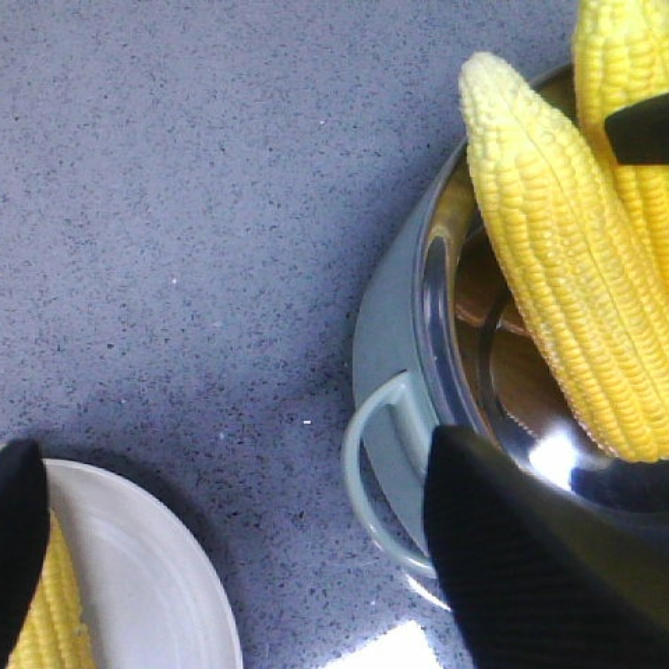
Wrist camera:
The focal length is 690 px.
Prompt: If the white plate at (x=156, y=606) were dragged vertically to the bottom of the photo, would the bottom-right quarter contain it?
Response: no

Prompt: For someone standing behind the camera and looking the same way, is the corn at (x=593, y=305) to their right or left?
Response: right

